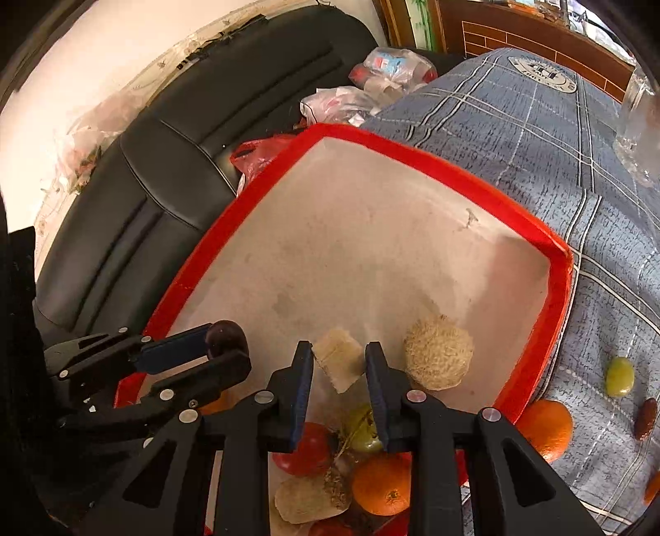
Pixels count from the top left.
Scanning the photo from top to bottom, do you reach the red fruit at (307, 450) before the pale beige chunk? no
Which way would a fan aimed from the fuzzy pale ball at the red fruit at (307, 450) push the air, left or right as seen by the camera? left
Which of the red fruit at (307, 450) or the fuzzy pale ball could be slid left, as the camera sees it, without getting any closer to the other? the red fruit
